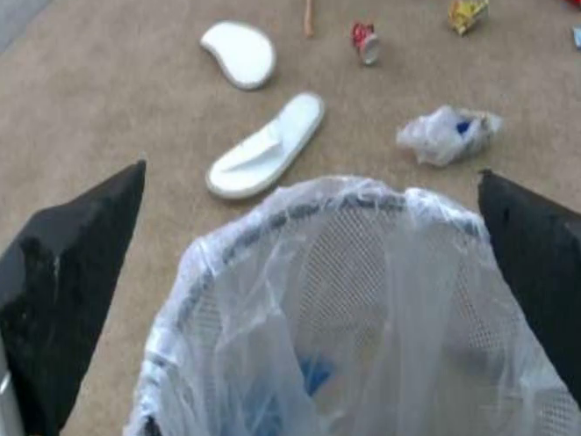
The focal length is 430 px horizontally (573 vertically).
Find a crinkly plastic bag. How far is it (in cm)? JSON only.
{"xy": [447, 135], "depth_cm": 66.4}
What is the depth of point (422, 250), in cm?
28.0
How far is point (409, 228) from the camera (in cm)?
27.9
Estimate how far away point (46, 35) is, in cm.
116.6
